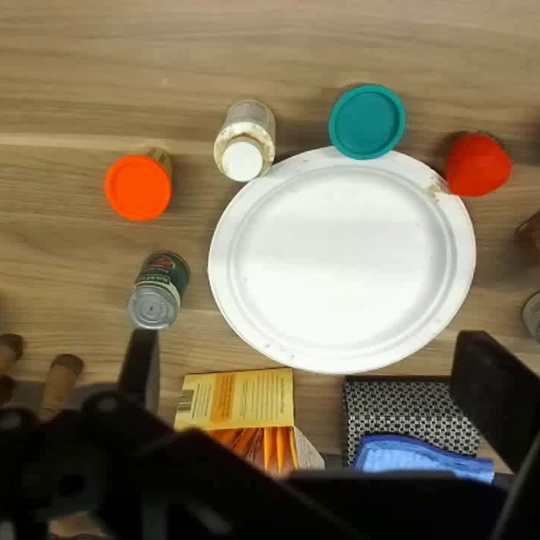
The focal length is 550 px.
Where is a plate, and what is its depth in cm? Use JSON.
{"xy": [343, 250], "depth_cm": 47.9}
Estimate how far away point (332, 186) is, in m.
0.452
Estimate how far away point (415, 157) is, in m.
0.435
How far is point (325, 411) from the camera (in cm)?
57.1
